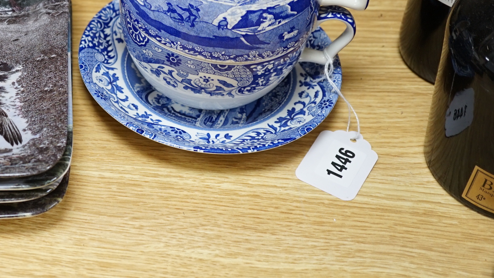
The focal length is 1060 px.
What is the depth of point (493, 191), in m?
0.62
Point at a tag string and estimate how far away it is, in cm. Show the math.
Location: (340, 94)
Edges: (323, 50), (359, 138)
Size in pixels = √((359 - 323)² + (138 - 50)²) = 95 px
True size ≈ 6.0 cm
Depth = focal length · true size / size in pixels = 1060 · 6.0 / 95 = 66.9 cm
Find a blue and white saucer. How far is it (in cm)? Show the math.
Location: (192, 122)
Edges: (81, 76), (322, 119)
Size in pixels = √((322 - 81)² + (119 - 76)²) = 245 px
True size ≈ 15.3 cm
Depth = focal length · true size / size in pixels = 1060 · 15.3 / 245 = 66.2 cm
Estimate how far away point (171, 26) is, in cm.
61.1
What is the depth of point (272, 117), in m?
0.66
